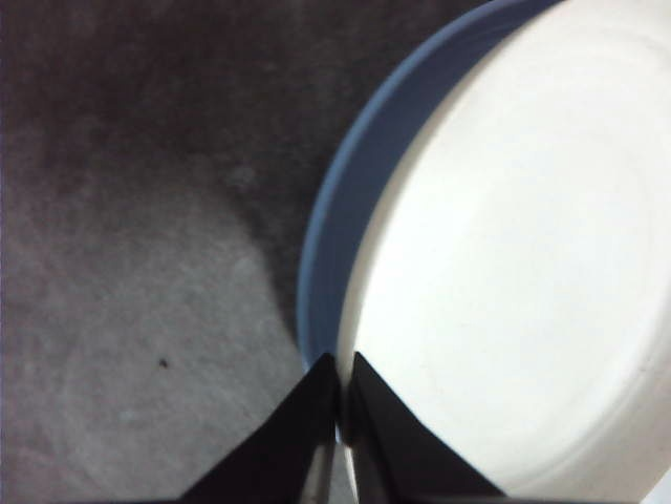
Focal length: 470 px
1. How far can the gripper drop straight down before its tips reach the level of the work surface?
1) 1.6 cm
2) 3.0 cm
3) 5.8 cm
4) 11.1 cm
3
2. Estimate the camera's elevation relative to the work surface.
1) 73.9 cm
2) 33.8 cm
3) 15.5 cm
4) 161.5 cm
3
